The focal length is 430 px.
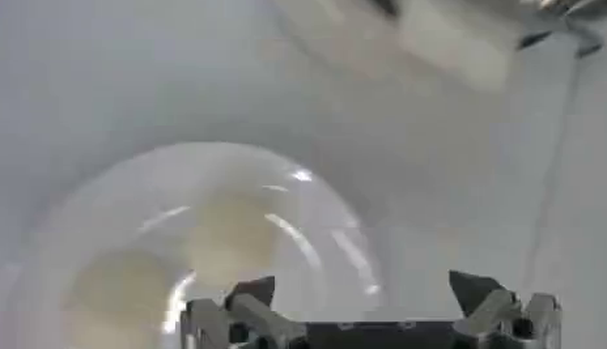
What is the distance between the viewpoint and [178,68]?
38.8cm

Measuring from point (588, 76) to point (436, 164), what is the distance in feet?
0.895

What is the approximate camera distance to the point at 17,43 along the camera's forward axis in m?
0.351

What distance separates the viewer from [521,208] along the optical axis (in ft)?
1.674

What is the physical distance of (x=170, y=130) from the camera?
0.385 m

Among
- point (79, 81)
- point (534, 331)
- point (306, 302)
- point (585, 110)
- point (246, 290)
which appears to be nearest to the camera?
point (534, 331)

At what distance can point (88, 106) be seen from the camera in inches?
14.41

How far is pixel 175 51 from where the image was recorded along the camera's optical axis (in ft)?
1.269

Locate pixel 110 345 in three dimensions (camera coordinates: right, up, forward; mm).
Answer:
(-161, -144, 370)

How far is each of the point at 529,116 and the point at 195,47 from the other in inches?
15.85

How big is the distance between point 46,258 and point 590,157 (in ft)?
2.063

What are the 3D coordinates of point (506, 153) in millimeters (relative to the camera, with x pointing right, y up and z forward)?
(252, 26, 506)

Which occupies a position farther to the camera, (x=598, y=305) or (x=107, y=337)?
(x=598, y=305)

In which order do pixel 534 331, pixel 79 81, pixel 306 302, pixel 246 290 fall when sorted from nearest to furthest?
pixel 534 331
pixel 246 290
pixel 79 81
pixel 306 302

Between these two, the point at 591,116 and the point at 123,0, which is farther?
the point at 591,116

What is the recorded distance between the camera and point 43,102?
1.169 ft

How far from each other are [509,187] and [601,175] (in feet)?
0.525

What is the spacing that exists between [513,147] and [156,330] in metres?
0.443

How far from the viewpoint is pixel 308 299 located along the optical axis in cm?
42.2

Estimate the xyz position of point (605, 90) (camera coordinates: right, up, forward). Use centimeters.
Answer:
(41.7, 11.6, 55.0)

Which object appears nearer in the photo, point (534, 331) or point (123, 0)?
point (534, 331)

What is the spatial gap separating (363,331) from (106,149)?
306mm

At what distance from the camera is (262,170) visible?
1.323ft
